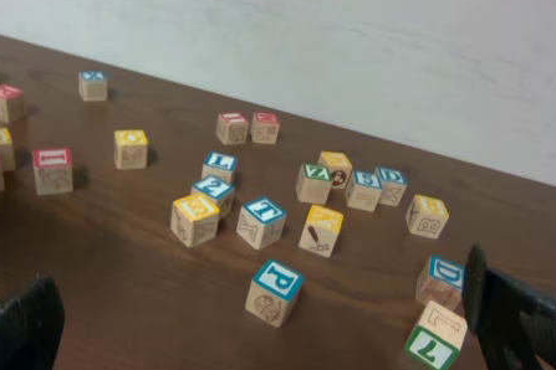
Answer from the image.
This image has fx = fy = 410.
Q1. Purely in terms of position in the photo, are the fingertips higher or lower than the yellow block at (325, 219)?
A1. Lower.

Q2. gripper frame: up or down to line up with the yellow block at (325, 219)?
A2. Down.

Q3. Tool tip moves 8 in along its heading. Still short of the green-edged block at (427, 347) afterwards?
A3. No.

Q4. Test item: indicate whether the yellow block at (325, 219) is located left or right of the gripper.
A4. Right.

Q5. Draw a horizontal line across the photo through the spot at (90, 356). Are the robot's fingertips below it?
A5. No.

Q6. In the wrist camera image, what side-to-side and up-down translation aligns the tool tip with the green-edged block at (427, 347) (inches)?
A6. Right by 4.7 in and down by 6.5 in.

